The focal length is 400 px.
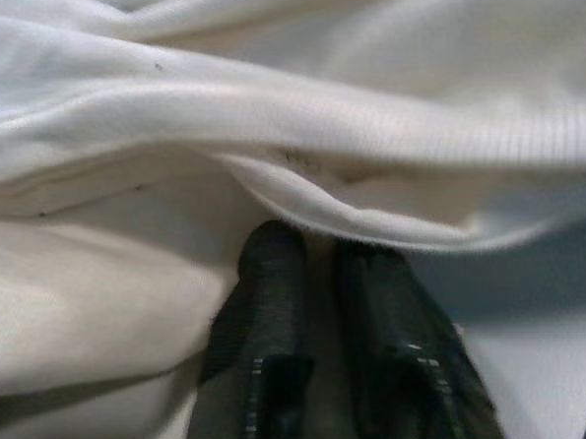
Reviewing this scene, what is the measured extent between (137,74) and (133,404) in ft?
0.22

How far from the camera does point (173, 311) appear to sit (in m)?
0.08

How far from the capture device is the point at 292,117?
6.9cm

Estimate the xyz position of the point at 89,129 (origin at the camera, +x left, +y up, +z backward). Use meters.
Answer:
(0.040, 0.018, -0.078)

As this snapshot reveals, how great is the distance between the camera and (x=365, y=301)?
0.213ft

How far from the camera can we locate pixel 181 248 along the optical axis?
88 mm

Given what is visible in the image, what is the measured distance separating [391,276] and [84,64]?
3.02 inches

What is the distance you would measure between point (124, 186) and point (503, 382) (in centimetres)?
8.8

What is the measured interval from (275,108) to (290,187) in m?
0.01

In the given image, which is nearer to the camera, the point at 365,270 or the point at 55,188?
the point at 365,270

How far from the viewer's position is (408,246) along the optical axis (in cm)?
6.9

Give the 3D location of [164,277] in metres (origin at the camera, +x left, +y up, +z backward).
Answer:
(0.026, -0.012, -0.082)

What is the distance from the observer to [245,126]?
0.07 meters

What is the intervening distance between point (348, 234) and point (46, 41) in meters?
0.08

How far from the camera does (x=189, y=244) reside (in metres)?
0.09

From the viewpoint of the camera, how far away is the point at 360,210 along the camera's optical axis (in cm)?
7.0

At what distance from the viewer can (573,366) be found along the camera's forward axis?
75mm

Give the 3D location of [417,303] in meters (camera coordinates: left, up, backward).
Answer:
(-0.020, -0.014, -0.064)
